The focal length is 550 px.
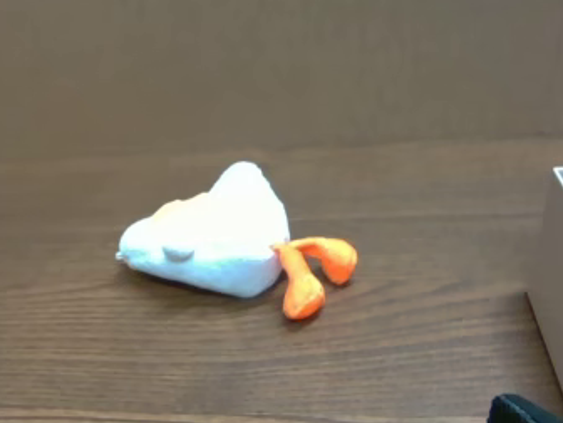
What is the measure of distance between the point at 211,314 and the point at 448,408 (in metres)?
0.160

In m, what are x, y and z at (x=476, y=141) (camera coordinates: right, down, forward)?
(0.205, -0.074, 0.604)

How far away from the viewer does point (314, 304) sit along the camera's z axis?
0.355 meters

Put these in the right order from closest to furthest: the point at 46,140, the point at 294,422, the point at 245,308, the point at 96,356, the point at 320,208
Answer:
the point at 294,422 → the point at 96,356 → the point at 245,308 → the point at 320,208 → the point at 46,140

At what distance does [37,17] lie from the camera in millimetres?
552

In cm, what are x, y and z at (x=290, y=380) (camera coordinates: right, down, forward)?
(0.5, 9.9, 32.0)

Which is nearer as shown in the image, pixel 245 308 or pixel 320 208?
pixel 245 308

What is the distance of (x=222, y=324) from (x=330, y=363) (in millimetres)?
79

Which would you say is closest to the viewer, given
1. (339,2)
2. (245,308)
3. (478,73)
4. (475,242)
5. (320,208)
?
(245,308)

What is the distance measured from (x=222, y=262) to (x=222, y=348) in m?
0.055

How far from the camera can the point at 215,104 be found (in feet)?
1.960

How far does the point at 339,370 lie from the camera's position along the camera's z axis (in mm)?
326

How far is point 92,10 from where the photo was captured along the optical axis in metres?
0.549

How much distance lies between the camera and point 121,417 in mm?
299

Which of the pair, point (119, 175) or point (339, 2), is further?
point (119, 175)

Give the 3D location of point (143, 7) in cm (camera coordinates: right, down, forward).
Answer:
(-14.2, -20.8, 54.7)

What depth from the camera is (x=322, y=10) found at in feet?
1.800

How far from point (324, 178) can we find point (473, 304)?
0.215 metres

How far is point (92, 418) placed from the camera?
298 mm

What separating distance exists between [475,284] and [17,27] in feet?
1.677

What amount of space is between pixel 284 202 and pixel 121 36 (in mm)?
250

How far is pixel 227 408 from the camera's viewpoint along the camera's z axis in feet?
0.992

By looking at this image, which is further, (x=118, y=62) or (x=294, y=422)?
(x=118, y=62)
